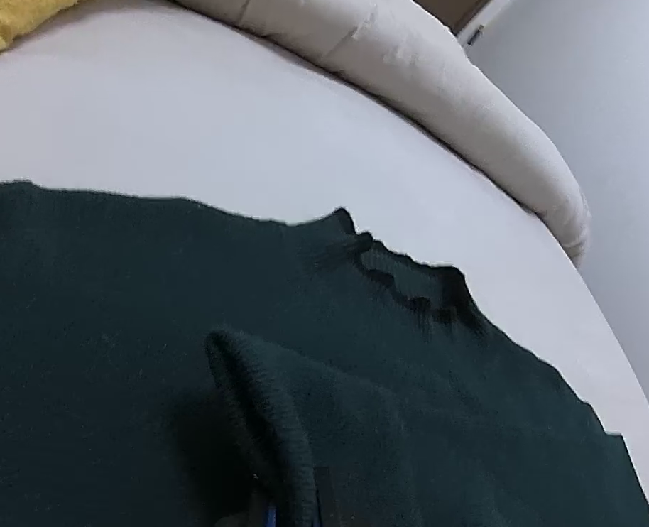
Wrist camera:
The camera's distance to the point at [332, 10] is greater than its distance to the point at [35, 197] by 36.9 centimeters.
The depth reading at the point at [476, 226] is 47.0 centimeters.
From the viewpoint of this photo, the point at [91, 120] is 21.7 centimeters away.
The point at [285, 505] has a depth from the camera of 9.0 centimeters.
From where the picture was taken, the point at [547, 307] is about 45.4 centimeters away.
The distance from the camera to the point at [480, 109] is 62.1 centimeters.
